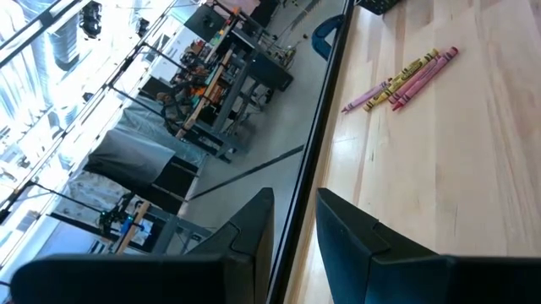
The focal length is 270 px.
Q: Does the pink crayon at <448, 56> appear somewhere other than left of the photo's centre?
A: yes
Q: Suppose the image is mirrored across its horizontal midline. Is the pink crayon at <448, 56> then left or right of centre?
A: right
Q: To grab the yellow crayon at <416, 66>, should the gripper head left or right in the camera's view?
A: right
